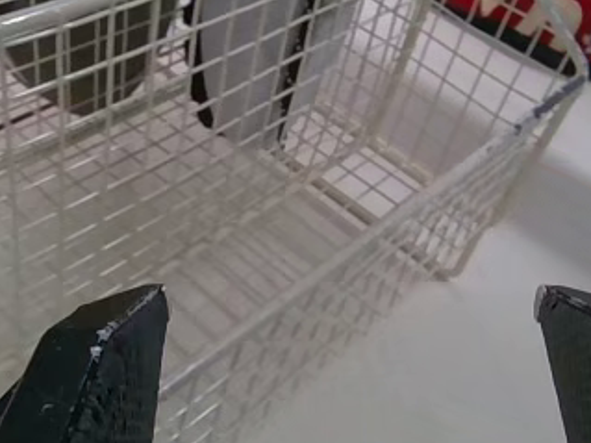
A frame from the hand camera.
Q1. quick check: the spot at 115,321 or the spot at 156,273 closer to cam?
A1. The spot at 115,321.

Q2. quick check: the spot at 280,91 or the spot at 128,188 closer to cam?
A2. The spot at 280,91.

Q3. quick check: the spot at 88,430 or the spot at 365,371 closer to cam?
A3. The spot at 88,430.

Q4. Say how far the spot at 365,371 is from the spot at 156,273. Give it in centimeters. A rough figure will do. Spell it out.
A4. Nine centimetres.

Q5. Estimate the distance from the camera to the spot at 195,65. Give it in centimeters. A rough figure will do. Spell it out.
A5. Twenty-five centimetres.

